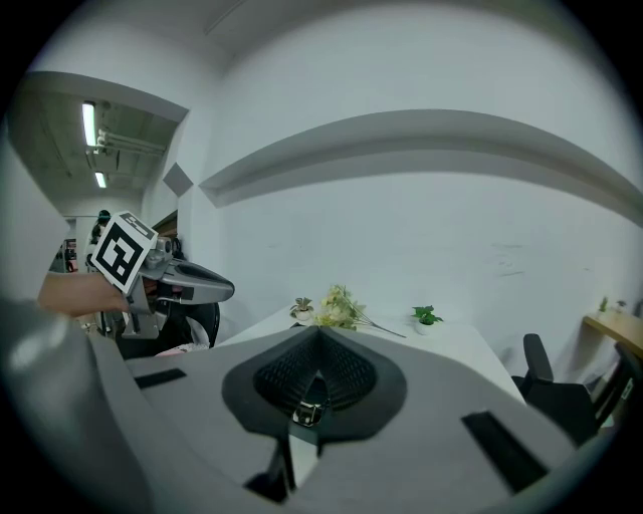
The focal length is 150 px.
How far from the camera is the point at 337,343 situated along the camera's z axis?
8.5 cm

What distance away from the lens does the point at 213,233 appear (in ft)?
3.271

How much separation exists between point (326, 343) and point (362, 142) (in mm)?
698

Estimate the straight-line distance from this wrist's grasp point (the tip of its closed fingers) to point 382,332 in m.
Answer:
0.457

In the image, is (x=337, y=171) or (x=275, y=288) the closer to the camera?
(x=337, y=171)

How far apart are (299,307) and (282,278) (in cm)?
24.1

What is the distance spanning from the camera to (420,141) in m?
0.437

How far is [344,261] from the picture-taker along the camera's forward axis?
0.613m

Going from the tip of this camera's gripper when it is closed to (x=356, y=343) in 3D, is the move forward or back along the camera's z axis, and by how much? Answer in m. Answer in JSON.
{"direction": "back", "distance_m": 0.026}

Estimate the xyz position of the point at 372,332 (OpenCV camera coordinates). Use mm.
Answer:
(163, 257, 459)

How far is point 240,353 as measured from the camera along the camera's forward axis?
6.7 centimetres

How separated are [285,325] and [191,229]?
95.8cm

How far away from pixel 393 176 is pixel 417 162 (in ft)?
0.357

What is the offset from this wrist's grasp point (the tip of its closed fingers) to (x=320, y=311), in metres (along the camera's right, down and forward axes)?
(0.000, 0.156, 0.436)

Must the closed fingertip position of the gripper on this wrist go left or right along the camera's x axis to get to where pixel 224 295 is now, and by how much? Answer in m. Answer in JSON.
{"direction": "left", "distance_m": 0.134}

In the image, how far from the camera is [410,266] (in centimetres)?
50.7

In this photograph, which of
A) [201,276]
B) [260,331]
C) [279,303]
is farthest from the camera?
[279,303]

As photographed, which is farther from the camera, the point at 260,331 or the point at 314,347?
the point at 260,331

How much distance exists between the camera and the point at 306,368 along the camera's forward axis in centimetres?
8.7

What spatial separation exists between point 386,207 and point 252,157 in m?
0.646

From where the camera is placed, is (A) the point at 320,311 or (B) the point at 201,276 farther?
(A) the point at 320,311

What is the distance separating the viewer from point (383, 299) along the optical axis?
557 mm

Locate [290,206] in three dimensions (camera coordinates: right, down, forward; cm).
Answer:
(-15.4, -23.7, 70.2)

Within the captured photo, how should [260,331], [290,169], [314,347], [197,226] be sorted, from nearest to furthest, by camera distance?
[314,347] → [260,331] → [290,169] → [197,226]

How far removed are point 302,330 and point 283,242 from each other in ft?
2.201

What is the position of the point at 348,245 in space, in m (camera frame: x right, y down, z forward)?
(0.101, -0.040, 0.601)

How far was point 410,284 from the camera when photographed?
0.511m
